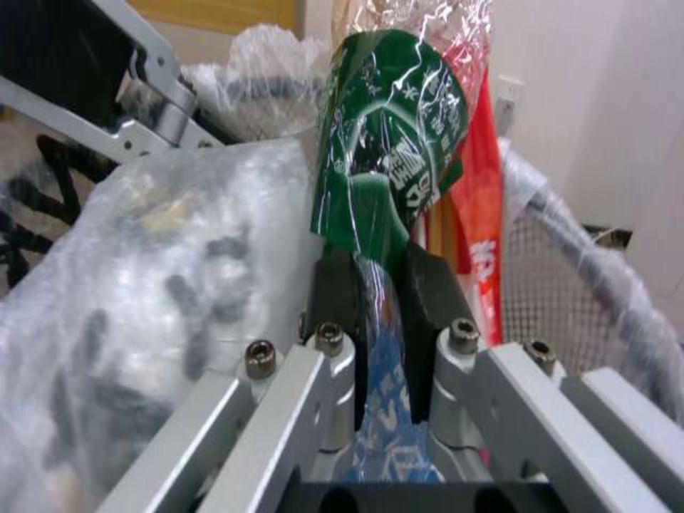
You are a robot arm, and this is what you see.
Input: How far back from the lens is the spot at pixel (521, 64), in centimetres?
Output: Approx. 108.0cm.
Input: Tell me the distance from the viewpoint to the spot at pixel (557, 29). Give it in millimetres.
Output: Approx. 1053mm.
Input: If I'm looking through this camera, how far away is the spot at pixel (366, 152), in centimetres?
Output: Approx. 10.6cm.
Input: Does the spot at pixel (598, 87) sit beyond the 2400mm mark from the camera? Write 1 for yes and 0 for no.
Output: 0
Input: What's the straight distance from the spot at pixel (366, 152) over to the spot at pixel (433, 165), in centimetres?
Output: Approx. 2.3cm.
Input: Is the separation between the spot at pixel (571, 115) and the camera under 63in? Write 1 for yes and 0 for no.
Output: 1
